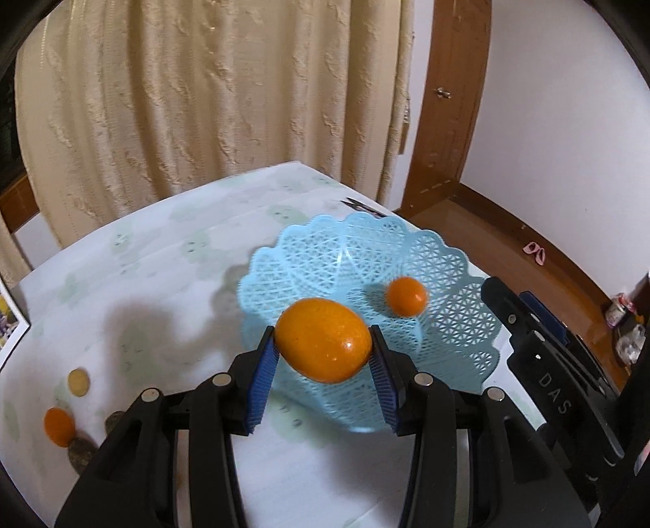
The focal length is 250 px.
Prompt: Length of the straight line joining the counter located at column 163, row 252 and the orange located at column 324, row 339?
Options: 15 centimetres | 7 centimetres | 30 centimetres | 62 centimetres
Response: 30 centimetres

Prompt: What's the depth of the counter located at column 163, row 252 in this frame?
Options: 53 centimetres | 17 centimetres | 30 centimetres | 92 centimetres
Response: 30 centimetres

Prompt: What's the range from the camera to the spot at pixel column 527, row 211?
Options: 169 centimetres | 603 centimetres | 319 centimetres
Response: 169 centimetres

Prompt: closer one? the basket located at column 459, row 321 / the orange located at column 324, row 339
Options: the orange | the basket
Response: the orange

Prompt: distance the basket located at column 459, row 321 and the spot at pixel column 157, row 367
Options: 104 centimetres | 68 centimetres | 45 centimetres | 29 centimetres
Response: 29 centimetres

Prompt: How far apart, point to point, are the spot at pixel column 507, row 194 and the spot at pixel column 527, row 211?
Options: 26 centimetres | 14 centimetres
Response: 26 centimetres

Prompt: From the camera's point of view, is the spot at pixel column 265, row 345 or the spot at pixel column 349, row 205 farther away?
Options: the spot at pixel column 265, row 345 | the spot at pixel column 349, row 205
Response: the spot at pixel column 349, row 205

Prompt: Figure out whether the spot at pixel column 508, row 176 or the spot at pixel column 157, row 367 is nearer the camera.
Options: the spot at pixel column 157, row 367 | the spot at pixel column 508, row 176
Response: the spot at pixel column 157, row 367

